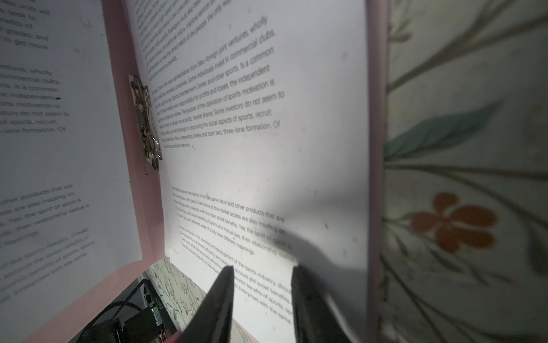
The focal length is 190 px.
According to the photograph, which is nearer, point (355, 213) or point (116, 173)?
point (355, 213)

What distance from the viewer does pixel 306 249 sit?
0.09m

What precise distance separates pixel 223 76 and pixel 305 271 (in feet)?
0.33

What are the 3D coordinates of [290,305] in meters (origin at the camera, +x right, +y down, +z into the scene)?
(0.014, 0.070, 0.104)

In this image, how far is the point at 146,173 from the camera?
20.2 centimetres

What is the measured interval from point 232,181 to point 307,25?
0.261 feet

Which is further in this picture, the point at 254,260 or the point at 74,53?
the point at 74,53

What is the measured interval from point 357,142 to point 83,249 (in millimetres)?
232

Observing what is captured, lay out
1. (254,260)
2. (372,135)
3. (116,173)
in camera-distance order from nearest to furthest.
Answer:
(372,135)
(254,260)
(116,173)

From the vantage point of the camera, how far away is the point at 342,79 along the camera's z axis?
0.06 metres

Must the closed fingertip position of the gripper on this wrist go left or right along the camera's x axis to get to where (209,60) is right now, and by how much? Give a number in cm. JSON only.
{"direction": "left", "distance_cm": 2.9}

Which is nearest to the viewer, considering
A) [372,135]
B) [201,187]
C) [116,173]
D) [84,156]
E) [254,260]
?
[372,135]

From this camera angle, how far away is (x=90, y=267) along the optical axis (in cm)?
17.6

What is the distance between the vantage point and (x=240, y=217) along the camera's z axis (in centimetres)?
11.6

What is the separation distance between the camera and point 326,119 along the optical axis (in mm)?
68

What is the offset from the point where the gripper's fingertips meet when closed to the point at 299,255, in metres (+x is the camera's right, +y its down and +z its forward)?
(0.018, -0.011, -0.003)

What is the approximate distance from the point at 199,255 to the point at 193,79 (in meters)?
0.14

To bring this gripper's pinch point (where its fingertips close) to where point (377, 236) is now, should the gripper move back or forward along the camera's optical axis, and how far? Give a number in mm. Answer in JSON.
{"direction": "back", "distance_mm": 29}

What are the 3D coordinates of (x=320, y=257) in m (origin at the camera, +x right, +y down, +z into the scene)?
(0.024, 0.036, 0.082)

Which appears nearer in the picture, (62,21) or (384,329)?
(384,329)

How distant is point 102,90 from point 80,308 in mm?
186

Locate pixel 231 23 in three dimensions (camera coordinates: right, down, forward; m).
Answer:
(-0.015, -0.062, 0.089)

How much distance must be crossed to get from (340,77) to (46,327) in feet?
0.88

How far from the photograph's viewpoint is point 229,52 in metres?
0.09

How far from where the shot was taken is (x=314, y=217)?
80 mm

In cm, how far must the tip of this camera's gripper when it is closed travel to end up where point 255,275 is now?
2.8

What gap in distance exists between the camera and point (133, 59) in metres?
0.19
